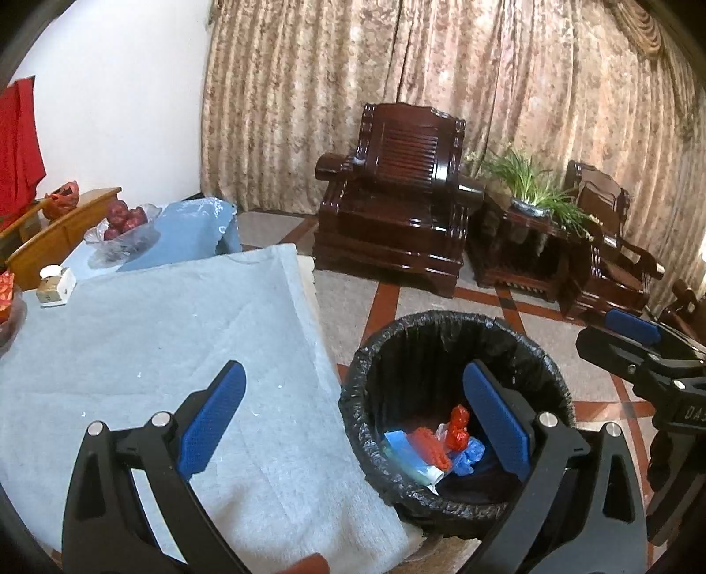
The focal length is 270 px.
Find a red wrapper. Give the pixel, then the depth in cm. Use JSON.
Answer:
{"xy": [459, 425], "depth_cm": 44.4}

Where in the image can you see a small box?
(55, 283)

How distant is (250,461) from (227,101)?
8.544 ft

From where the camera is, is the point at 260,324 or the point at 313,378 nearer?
the point at 313,378

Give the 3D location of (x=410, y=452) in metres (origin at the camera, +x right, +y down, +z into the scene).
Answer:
(0.099, 0.293, 0.418)

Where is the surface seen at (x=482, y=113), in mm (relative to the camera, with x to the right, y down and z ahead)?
(924, -1275, 1500)

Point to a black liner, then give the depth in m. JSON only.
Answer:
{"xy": [441, 319], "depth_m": 0.428}

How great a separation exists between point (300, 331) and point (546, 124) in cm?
219.8

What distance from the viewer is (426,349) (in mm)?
436

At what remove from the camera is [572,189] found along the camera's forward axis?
144.7 cm

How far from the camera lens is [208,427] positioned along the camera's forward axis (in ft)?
0.24

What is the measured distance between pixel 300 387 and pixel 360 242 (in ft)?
3.67

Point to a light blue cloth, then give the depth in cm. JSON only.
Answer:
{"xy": [153, 343], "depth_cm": 34.2}

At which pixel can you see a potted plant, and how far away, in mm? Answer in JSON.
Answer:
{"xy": [528, 185], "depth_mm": 1293}

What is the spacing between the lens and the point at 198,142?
197.9cm

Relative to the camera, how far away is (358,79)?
1.55 metres

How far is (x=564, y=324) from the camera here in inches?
51.46

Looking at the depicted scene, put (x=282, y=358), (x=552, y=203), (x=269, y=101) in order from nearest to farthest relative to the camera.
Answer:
(x=282, y=358), (x=552, y=203), (x=269, y=101)

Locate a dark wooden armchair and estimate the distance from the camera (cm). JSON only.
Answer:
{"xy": [397, 199], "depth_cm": 164.7}

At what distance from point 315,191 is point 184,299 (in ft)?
6.29

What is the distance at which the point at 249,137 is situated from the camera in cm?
193.8

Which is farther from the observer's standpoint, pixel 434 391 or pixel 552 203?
pixel 552 203

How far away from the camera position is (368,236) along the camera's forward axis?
1359mm
